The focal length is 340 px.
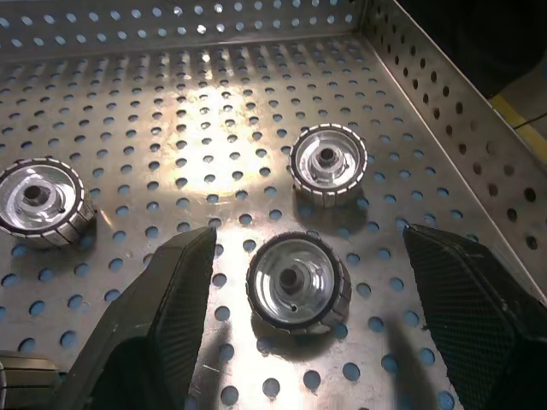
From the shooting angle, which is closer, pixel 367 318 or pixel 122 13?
pixel 367 318

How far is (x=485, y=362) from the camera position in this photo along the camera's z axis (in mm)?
67

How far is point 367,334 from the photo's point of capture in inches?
5.37

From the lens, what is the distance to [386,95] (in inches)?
9.12

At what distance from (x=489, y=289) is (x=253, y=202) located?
12.6 centimetres

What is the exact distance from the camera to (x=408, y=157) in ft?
0.640

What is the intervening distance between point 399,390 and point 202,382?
0.243ft

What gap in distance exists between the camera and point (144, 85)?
0.802 ft

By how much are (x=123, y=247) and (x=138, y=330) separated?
115 mm

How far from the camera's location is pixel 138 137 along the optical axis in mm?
211

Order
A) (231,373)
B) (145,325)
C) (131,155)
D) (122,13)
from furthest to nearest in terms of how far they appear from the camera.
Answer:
(122,13), (131,155), (231,373), (145,325)

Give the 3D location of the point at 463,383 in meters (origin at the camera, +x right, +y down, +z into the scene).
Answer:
(0.043, 0.040, 0.074)

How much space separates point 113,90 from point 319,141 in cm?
16.4

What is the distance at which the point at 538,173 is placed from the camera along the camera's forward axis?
0.481ft

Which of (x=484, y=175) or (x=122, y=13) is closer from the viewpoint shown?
(x=484, y=175)

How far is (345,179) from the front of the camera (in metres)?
0.164

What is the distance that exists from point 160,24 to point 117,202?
157mm

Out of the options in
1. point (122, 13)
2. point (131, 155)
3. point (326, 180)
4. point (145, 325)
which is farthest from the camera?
point (122, 13)

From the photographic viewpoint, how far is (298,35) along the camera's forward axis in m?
0.281

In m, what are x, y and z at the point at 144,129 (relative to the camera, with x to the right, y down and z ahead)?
(-0.082, -0.049, 0.215)

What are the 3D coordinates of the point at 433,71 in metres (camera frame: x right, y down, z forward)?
(0.099, -0.083, 0.204)

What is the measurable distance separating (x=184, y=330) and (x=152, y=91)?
0.209 metres

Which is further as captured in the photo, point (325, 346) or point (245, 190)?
point (245, 190)
